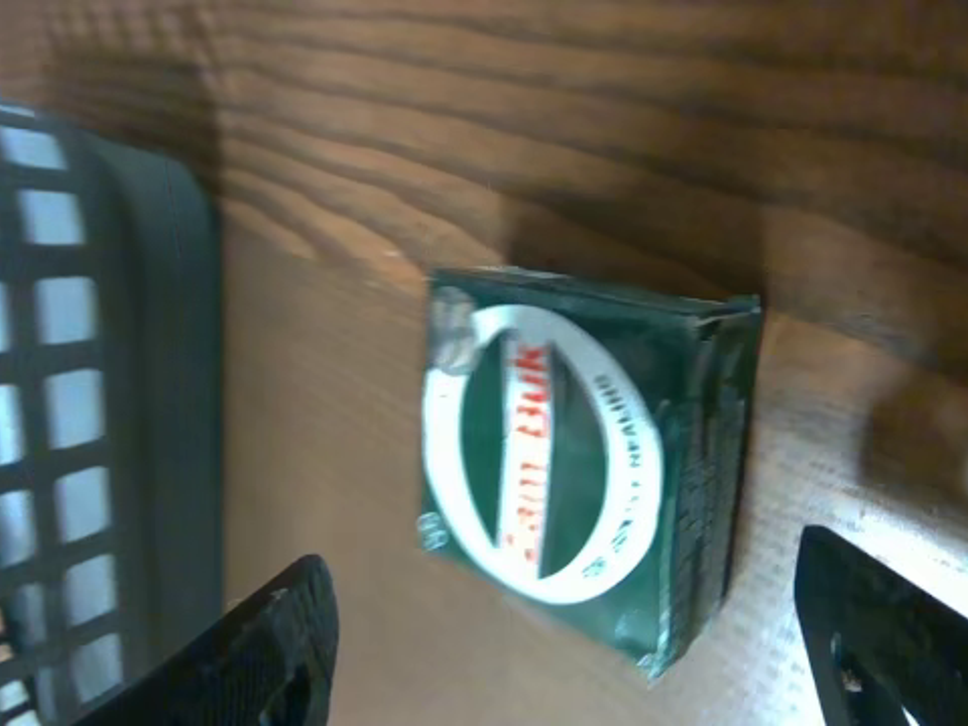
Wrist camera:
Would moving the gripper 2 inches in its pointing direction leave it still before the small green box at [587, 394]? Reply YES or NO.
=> NO
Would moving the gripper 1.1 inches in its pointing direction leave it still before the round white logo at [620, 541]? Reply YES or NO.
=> NO
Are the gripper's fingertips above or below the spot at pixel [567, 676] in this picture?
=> In the picture, the gripper's fingertips are above the spot at pixel [567, 676].
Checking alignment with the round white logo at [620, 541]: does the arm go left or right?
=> In the photo, the round white logo at [620, 541] is found to the right of the gripper.
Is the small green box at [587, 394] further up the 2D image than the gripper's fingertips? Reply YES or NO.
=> YES.
